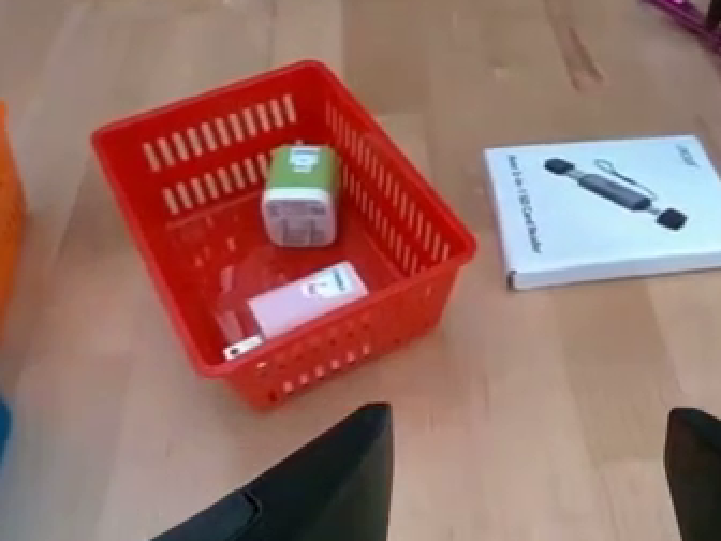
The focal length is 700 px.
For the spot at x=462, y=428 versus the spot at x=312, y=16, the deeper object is the spot at x=312, y=16.
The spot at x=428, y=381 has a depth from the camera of 29.3 centimetres.
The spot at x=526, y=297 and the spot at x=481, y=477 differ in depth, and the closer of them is the spot at x=481, y=477.
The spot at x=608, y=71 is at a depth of 43.2 centimetres.
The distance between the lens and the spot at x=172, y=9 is 51.4 centimetres.
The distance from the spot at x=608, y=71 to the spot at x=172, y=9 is 30.2 centimetres.
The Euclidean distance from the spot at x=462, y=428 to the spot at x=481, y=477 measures 2.3 centimetres.
